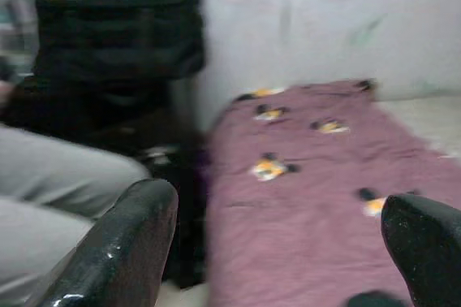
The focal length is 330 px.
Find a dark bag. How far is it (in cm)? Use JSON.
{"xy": [96, 41], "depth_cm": 93.4}
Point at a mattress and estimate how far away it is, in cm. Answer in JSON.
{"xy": [296, 246], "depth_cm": 66.4}
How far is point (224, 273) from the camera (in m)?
0.641
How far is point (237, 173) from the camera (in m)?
0.945
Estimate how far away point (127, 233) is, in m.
0.067
